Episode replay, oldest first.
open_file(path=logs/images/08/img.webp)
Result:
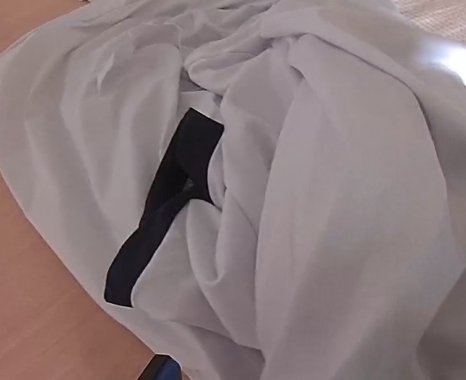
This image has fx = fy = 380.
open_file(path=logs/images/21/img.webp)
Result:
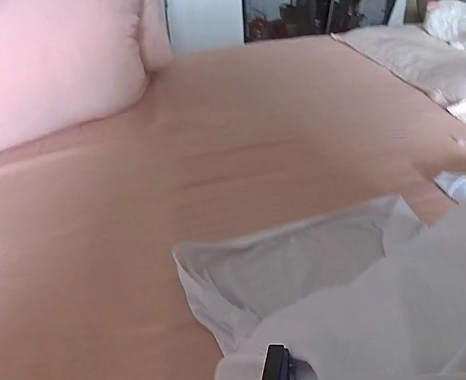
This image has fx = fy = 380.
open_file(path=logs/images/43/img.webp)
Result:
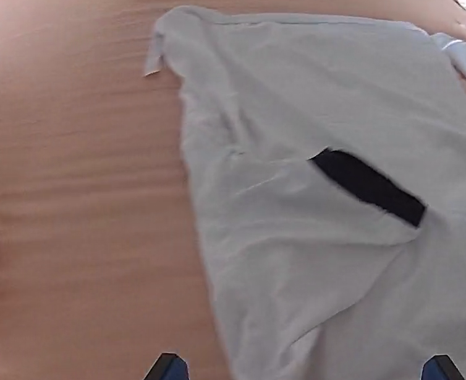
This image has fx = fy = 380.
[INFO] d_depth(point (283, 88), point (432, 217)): 84 mm
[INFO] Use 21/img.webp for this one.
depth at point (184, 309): 352 mm
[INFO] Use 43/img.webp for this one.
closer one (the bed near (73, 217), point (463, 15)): the bed near (73, 217)
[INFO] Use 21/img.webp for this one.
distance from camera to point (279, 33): 1931 mm
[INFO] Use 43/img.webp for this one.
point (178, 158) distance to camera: 260 mm
